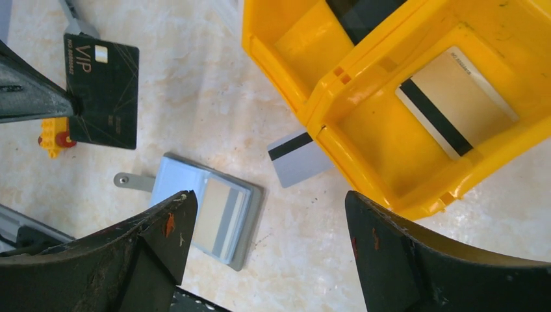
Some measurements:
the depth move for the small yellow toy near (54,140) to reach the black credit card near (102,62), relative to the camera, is closer
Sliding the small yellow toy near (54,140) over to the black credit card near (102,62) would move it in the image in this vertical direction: up.
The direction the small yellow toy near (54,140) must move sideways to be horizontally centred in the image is right.
